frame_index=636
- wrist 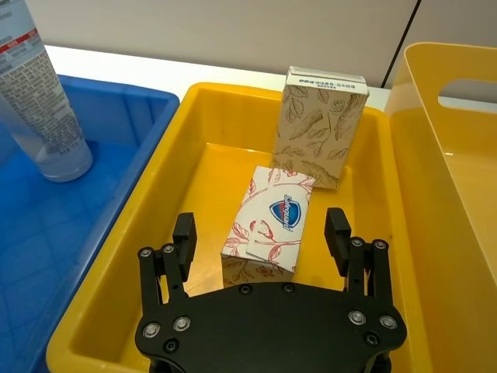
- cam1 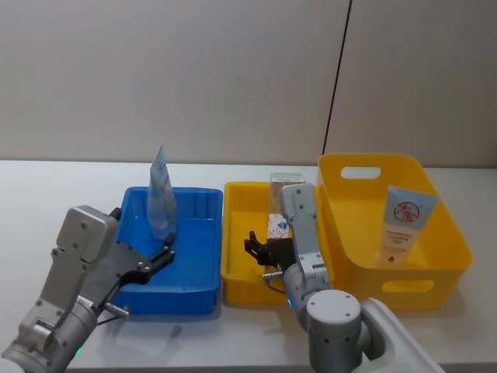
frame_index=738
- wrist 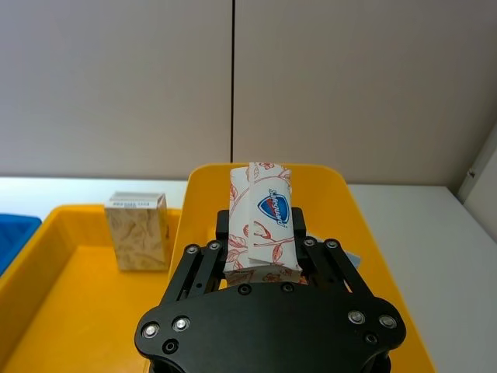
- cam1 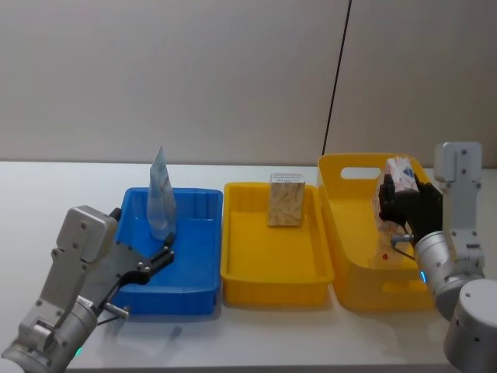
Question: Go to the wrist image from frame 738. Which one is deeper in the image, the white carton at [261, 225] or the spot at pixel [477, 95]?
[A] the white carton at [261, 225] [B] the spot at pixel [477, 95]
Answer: [B] the spot at pixel [477, 95]

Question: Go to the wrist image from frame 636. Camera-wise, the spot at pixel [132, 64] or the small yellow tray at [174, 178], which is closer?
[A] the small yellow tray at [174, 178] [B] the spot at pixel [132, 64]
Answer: [A] the small yellow tray at [174, 178]

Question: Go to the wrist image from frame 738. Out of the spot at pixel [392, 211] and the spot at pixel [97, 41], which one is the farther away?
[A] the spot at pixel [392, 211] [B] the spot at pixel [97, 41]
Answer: [A] the spot at pixel [392, 211]

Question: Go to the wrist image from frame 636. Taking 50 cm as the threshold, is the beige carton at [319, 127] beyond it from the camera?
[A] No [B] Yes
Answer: [A] No

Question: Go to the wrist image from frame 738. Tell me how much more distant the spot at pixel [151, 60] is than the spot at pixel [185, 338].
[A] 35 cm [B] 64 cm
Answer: [A] 35 cm

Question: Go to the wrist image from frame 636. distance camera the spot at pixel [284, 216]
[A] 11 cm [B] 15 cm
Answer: [B] 15 cm

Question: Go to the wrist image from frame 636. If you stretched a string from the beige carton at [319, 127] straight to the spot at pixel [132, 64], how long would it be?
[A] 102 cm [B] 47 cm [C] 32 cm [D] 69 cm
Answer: [C] 32 cm

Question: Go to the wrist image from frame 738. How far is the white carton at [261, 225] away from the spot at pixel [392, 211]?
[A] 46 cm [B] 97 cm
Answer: [A] 46 cm

